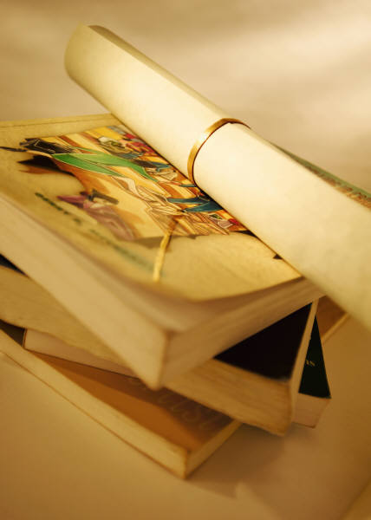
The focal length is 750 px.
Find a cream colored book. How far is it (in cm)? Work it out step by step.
Position in the image: (234, 387)
Opposite edges: (23, 346), (328, 403)
Size in the image = sqrt((328 - 23)^2 + (403 - 346)^2) = 310 px
Physical size: about 18.5 cm
Distance = focal length * physical size / size in the image = 750 * 18.5 / 310 = 44.8 cm
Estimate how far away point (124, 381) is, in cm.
47.7
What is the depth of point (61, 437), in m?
0.45
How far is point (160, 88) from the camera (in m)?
0.58
